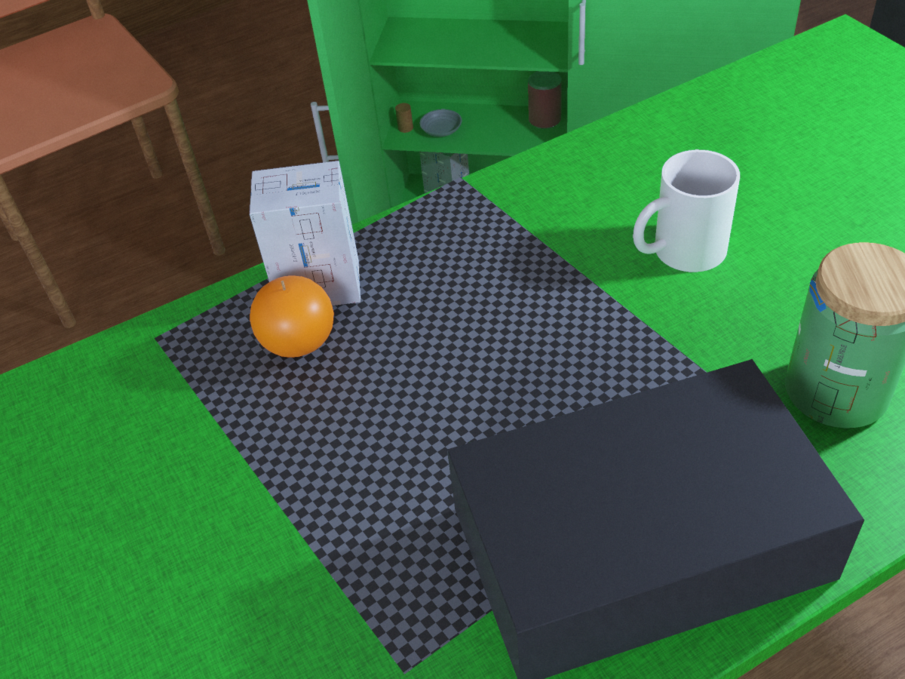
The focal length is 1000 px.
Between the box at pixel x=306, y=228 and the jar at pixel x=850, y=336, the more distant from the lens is the box.
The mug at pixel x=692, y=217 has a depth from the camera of 0.949 meters.
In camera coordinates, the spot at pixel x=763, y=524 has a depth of 0.706 meters.
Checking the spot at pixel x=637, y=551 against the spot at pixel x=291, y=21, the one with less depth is the spot at pixel x=637, y=551.
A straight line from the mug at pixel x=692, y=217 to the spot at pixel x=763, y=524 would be 0.346 meters long.
